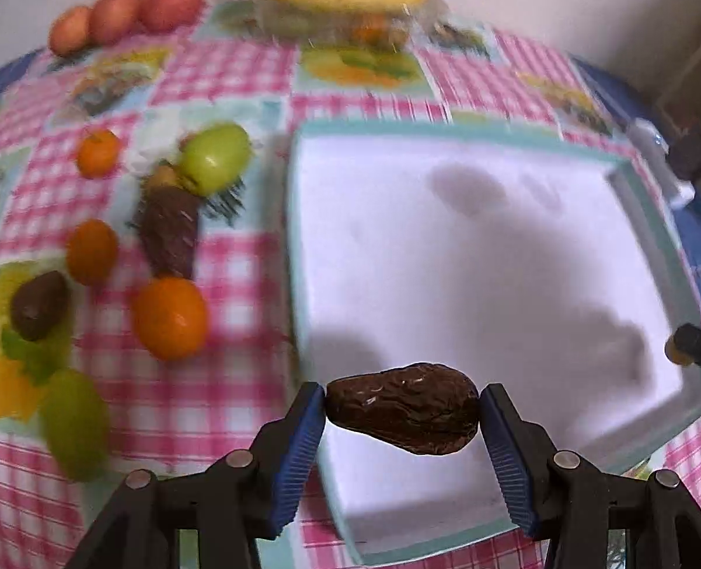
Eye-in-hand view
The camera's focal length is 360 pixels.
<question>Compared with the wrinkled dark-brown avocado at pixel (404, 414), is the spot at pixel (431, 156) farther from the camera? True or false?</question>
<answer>true</answer>
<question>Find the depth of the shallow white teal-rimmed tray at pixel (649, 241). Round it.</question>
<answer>about 0.23m</answer>
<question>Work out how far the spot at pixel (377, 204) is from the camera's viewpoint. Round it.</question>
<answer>about 0.21m</answer>
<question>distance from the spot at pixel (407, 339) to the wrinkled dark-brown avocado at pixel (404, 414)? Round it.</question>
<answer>about 0.08m</answer>
